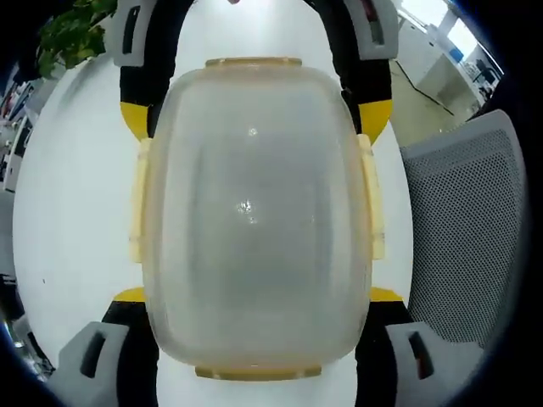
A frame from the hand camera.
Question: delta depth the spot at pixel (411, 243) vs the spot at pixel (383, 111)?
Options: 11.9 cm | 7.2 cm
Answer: 7.2 cm

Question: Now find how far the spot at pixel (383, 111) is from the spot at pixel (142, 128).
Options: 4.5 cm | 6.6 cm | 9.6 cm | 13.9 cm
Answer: 13.9 cm

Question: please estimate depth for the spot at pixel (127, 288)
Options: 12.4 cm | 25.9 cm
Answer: 12.4 cm

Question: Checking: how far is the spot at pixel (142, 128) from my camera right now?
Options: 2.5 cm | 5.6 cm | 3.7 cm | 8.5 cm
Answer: 8.5 cm

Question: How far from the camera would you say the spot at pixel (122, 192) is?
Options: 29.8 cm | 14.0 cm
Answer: 14.0 cm

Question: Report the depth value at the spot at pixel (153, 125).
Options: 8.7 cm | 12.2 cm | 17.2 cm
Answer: 8.7 cm

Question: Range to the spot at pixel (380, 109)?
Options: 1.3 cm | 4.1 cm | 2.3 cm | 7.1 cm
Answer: 7.1 cm

